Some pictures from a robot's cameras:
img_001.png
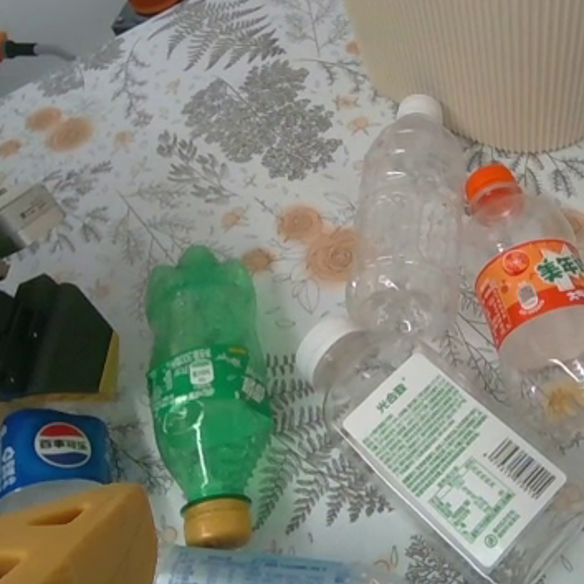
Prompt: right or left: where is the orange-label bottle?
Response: right

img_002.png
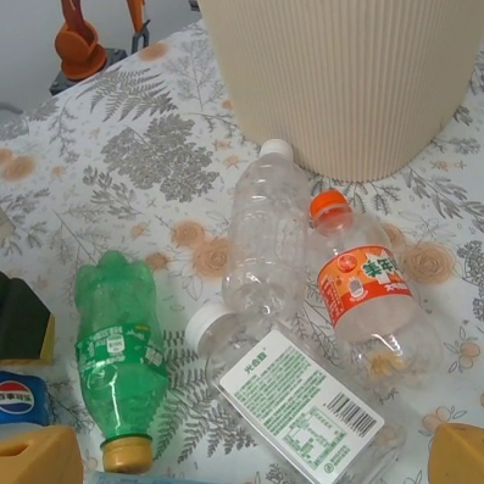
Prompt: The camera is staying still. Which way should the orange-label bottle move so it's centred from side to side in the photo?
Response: left

